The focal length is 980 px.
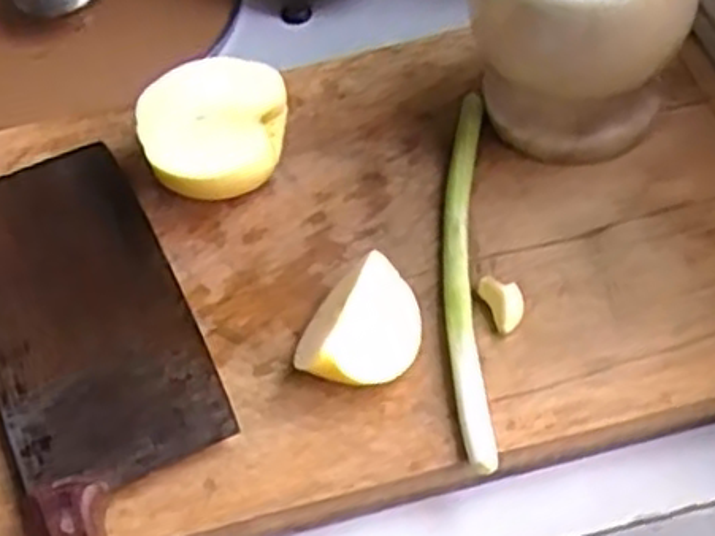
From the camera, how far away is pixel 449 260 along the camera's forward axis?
19.63 inches

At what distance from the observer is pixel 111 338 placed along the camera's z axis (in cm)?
48.5

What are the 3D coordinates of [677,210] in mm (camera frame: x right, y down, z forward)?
(171, -31, 519)

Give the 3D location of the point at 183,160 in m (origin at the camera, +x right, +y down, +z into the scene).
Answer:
(-0.090, -0.056, 0.506)

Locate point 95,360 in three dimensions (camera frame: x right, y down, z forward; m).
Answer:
(-0.128, 0.045, 0.477)

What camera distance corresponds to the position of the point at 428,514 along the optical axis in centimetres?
46.7

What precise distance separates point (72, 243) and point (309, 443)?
177 mm

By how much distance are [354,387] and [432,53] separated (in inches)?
9.87

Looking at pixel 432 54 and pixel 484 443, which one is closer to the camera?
pixel 484 443

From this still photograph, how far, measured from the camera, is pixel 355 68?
1.991ft

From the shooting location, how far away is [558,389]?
461 mm

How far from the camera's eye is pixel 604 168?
542 mm

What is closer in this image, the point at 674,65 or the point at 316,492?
the point at 316,492

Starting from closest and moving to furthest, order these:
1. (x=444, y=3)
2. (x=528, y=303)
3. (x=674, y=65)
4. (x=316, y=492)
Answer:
1. (x=316, y=492)
2. (x=528, y=303)
3. (x=674, y=65)
4. (x=444, y=3)

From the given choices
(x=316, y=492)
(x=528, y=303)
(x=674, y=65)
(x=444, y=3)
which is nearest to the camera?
(x=316, y=492)

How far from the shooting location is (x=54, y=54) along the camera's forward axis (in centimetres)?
67.0

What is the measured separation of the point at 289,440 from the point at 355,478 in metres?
0.038

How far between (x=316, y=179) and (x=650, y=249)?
18.7 cm

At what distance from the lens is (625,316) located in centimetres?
48.2

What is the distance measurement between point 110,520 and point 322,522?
0.317ft

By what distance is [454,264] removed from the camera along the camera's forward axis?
497 mm

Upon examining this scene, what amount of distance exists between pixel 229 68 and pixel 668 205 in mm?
250

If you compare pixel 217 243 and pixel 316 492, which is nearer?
pixel 316 492
